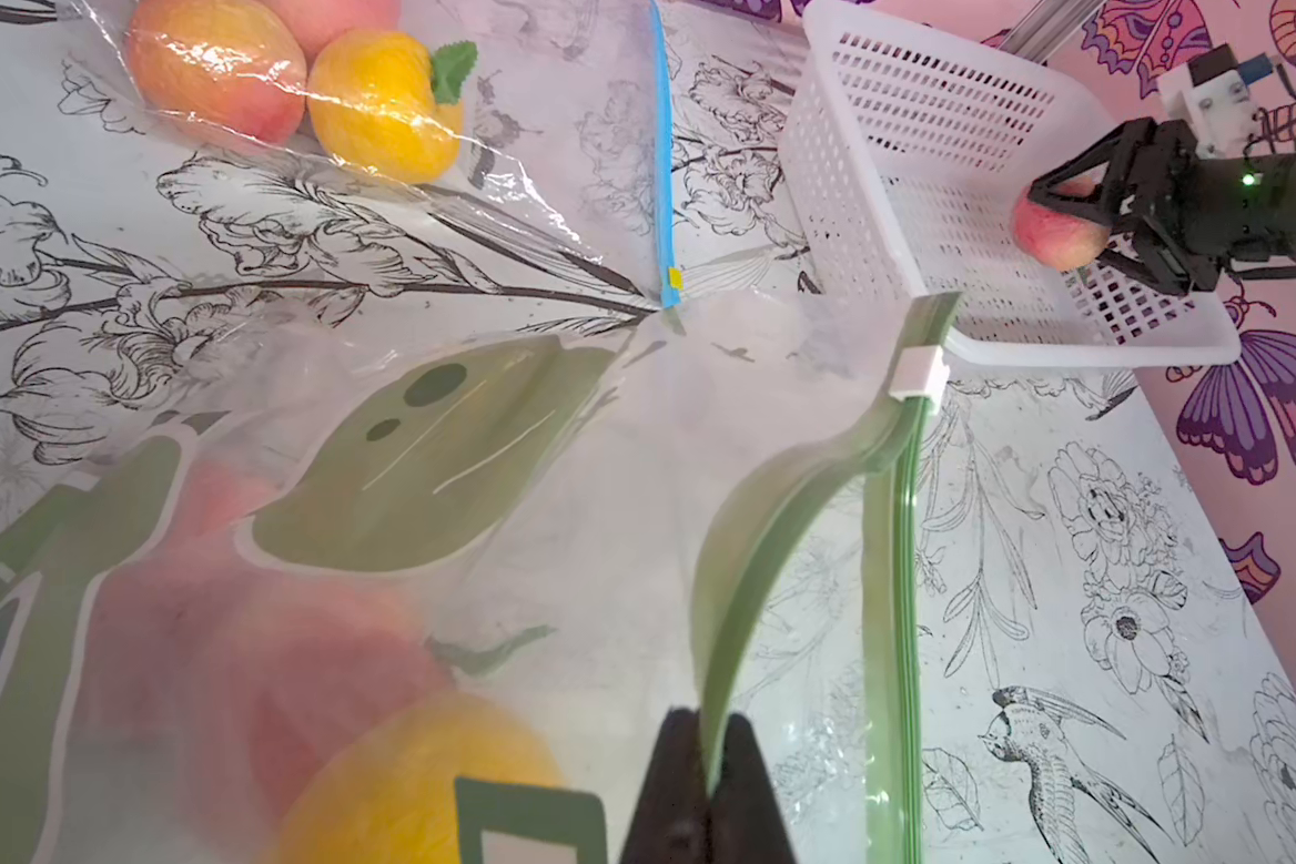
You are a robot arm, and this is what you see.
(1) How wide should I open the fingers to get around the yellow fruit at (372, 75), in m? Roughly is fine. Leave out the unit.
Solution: 0.05
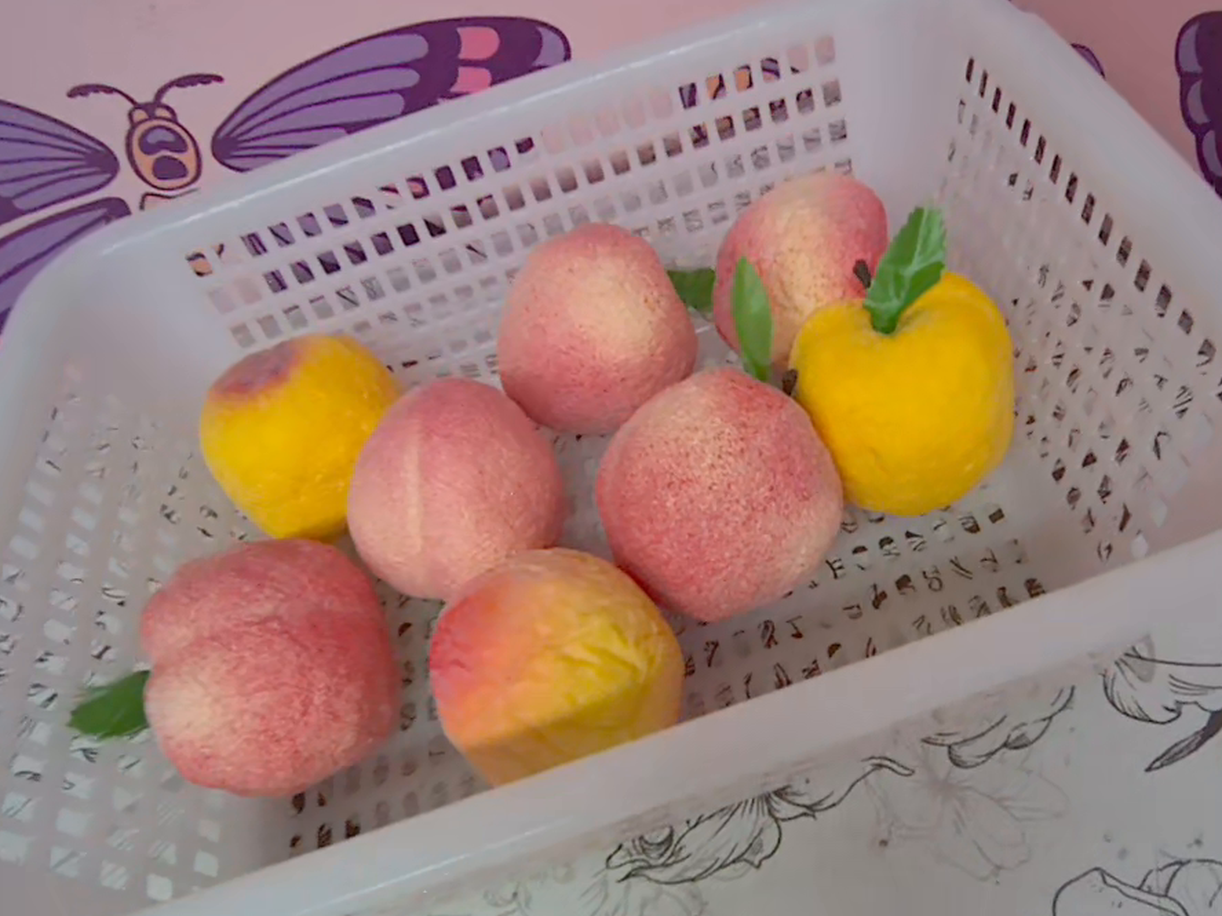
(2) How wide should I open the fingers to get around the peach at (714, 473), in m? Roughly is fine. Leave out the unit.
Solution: 0.07
